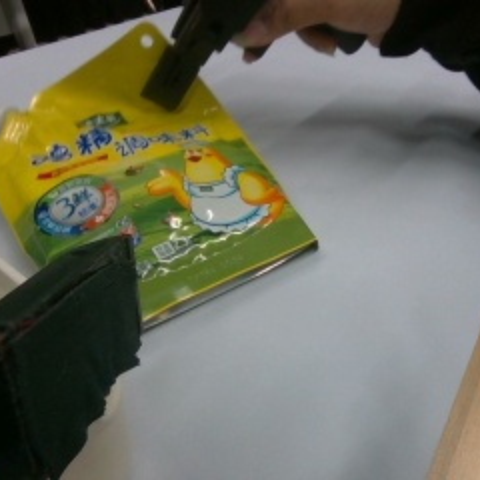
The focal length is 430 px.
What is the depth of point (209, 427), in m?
0.169
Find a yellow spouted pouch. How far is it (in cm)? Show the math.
Pixel: (105, 165)
Edges: (40, 265), (237, 128)
Span in pixels = sqrt((237 - 40)^2 + (265 - 128)^2) = 240 px
Real span: about 14.5 cm
Distance = focal length * real span / span in pixels = 430 * 14.5 / 240 = 26.0 cm
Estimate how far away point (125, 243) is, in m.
0.083
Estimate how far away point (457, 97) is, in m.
0.420
